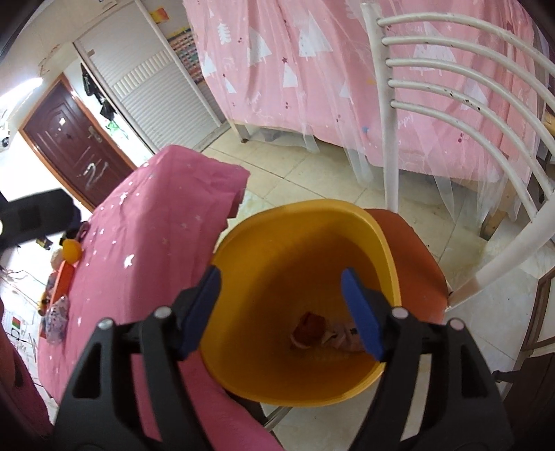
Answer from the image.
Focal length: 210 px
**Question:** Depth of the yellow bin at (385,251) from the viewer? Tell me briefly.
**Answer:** 0.181 meters or so.

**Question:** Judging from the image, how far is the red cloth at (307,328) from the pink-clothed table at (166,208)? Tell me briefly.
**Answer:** It comes to 0.302 meters.

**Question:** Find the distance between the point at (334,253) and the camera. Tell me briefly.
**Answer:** It's about 0.302 meters away.

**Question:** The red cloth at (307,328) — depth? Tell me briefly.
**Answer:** The camera is 0.346 meters from the red cloth at (307,328).

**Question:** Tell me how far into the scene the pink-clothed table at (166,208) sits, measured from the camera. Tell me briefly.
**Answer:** Its depth is about 0.211 meters.

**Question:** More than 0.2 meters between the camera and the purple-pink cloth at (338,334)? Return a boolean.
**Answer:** true

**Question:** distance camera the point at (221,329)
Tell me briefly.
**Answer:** Looks like 0.236 meters.

